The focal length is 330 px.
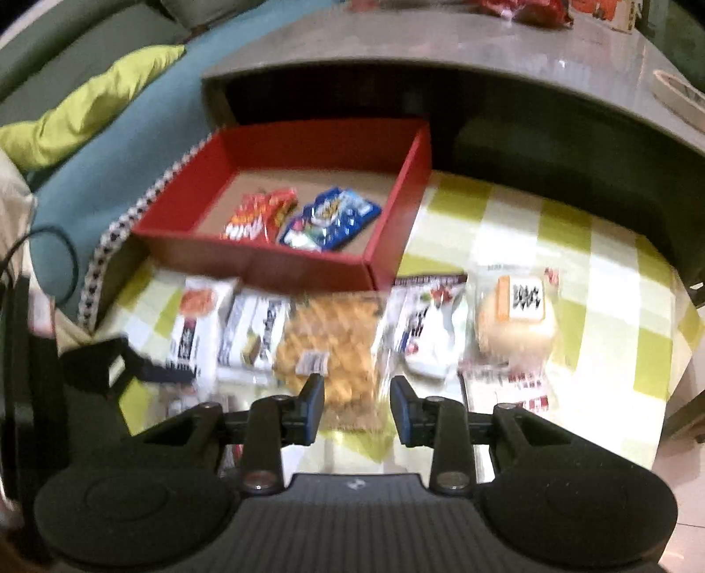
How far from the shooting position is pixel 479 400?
0.208 meters

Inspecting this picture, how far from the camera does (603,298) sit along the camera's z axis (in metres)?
0.221

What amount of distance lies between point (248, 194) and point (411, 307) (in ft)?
0.893

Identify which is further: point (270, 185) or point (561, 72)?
point (270, 185)

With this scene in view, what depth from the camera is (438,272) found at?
272 millimetres

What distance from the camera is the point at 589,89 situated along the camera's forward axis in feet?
0.523

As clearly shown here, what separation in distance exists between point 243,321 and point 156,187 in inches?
9.02

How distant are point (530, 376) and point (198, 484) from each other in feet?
0.712

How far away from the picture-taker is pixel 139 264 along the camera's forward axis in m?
0.366

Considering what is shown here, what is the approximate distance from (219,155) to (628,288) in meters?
0.504

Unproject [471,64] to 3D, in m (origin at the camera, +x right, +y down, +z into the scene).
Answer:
(0.090, -0.187, 0.191)

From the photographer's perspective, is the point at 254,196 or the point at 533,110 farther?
the point at 254,196

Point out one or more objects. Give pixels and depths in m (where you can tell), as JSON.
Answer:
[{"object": "blue packet", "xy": [331, 218], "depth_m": 0.307}, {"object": "red box", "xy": [309, 265], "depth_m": 0.231}, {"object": "round bun", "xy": [518, 326], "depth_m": 0.187}, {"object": "red-and-white packet", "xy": [428, 326], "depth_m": 0.232}, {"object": "grey shelf", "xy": [441, 57], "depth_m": 0.204}, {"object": "lime cushion", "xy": [88, 106]}]

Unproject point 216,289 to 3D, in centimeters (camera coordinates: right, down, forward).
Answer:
(-13.0, -1.5, 28.8)

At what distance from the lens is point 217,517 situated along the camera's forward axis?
4.3cm

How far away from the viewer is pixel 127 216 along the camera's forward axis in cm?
30.2

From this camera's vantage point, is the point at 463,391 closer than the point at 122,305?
Yes

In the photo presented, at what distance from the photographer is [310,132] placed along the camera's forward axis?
34.0cm
